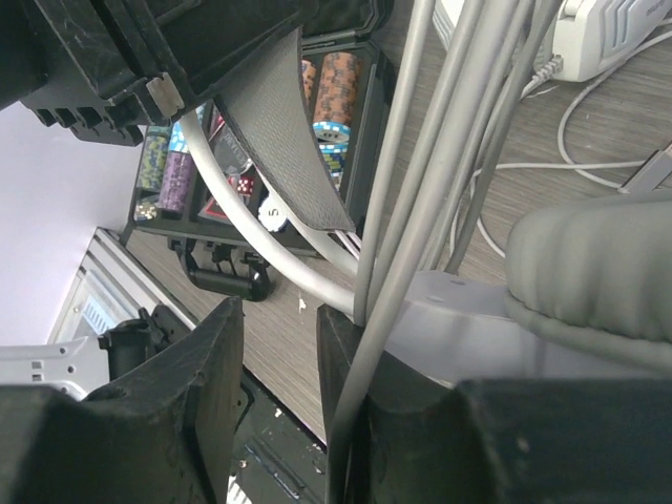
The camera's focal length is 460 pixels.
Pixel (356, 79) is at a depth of 42.9 cm.
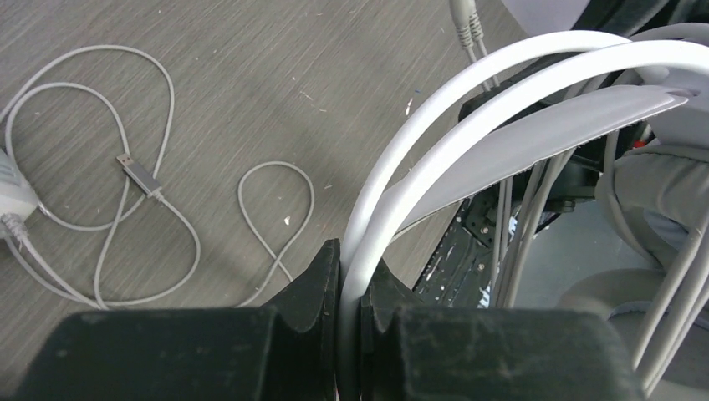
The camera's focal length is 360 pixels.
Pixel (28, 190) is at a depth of 28.4 cm.
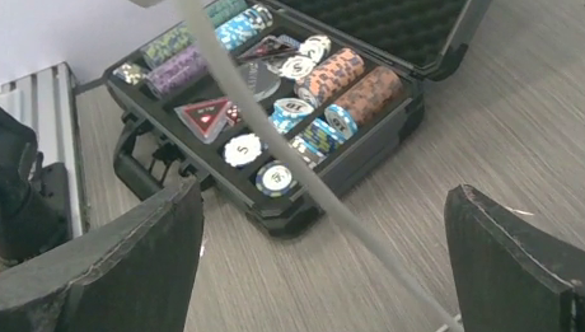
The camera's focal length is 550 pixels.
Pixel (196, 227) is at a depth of 14.7 cm.
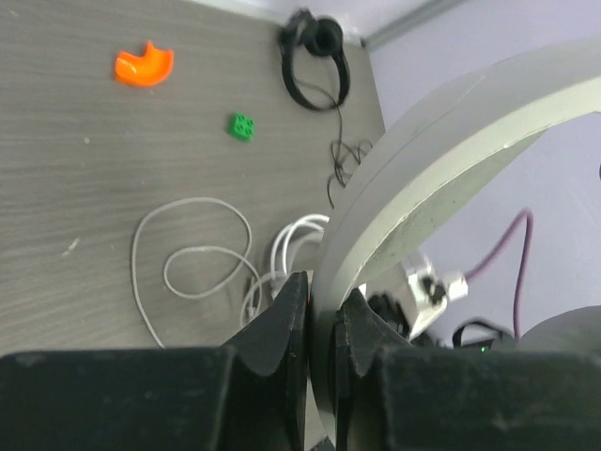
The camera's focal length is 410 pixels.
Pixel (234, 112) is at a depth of 63.3 cm.
